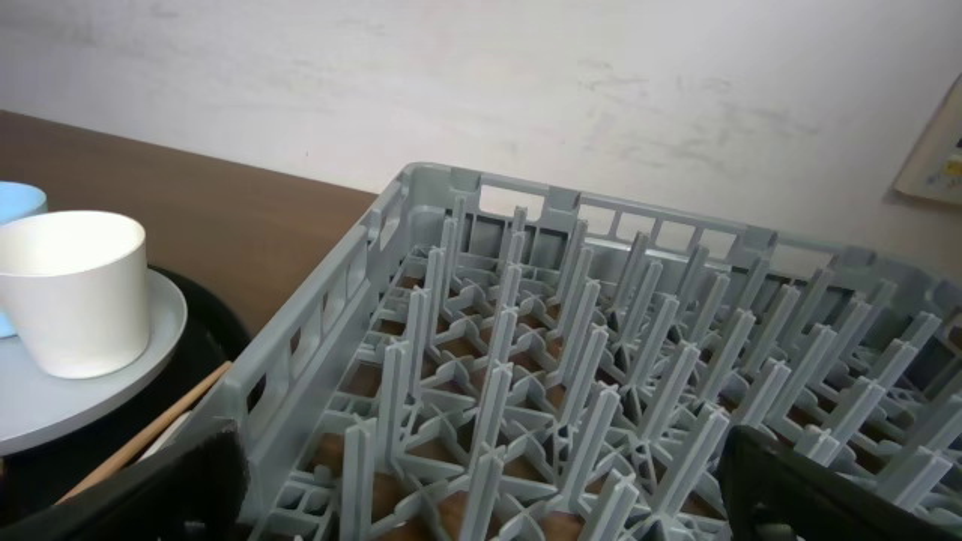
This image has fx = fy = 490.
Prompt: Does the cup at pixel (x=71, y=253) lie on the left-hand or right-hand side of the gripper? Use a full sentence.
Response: Horizontally, the cup at pixel (x=71, y=253) is offset from the gripper to the left.

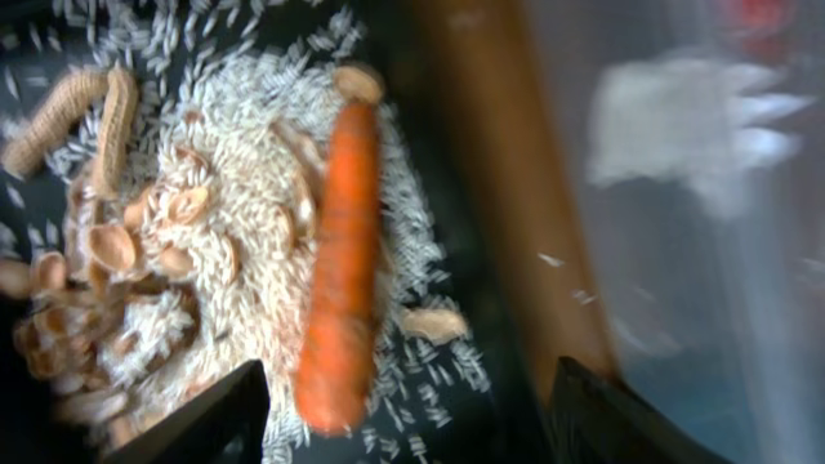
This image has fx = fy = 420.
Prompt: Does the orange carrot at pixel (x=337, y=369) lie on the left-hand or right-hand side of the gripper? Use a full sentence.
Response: Horizontally, the orange carrot at pixel (x=337, y=369) is offset from the gripper to the left.

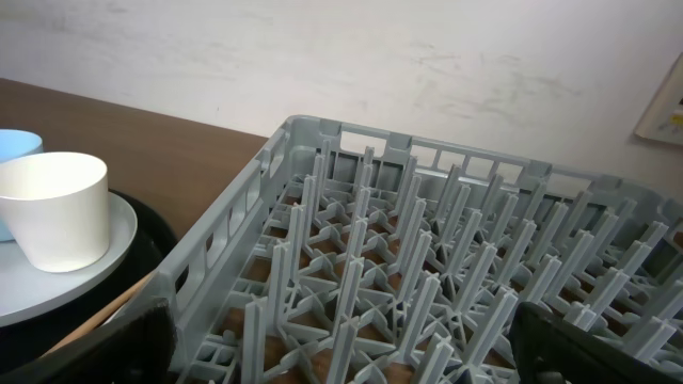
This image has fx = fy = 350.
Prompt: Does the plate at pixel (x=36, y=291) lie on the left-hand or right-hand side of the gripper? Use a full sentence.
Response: Horizontally, the plate at pixel (x=36, y=291) is offset from the gripper to the left.

